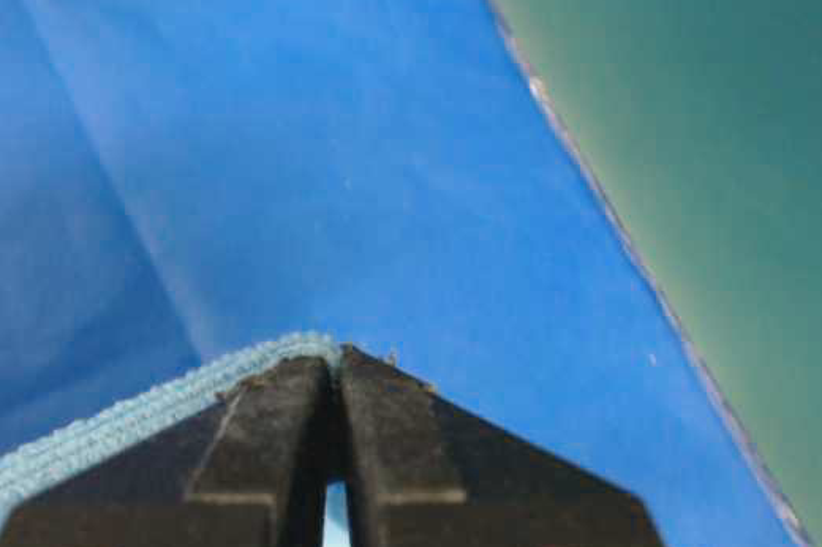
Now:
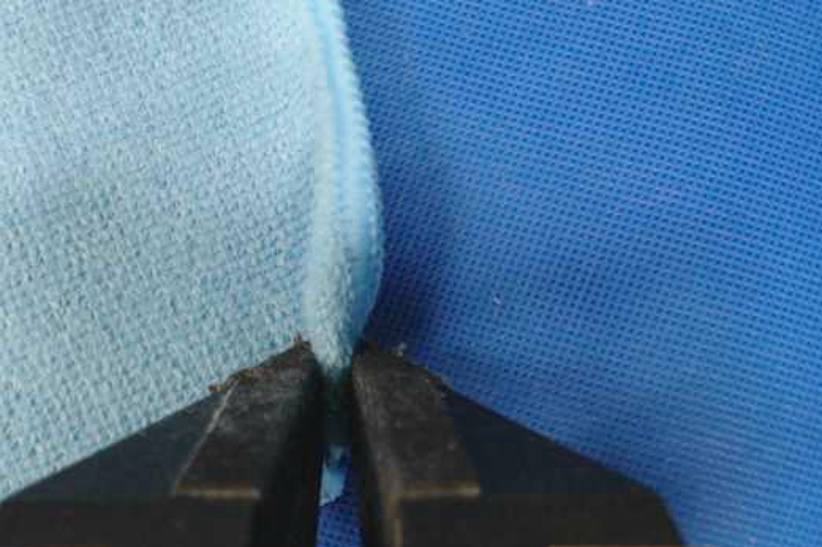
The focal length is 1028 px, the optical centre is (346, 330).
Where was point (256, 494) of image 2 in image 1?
on the gripper
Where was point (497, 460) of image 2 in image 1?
on the gripper
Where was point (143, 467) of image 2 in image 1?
on the gripper
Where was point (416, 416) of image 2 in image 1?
on the gripper
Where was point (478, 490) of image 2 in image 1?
on the gripper
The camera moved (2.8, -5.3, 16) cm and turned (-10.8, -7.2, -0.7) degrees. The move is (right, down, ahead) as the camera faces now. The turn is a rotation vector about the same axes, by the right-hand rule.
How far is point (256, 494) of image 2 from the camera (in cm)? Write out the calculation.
Match in image 1: it moves with the camera, so can't triangulate
Depth by eye: about 9.2 cm
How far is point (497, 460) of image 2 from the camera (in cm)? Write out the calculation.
Match in image 1: it moves with the camera, so can't triangulate
Depth by eye: about 10.0 cm
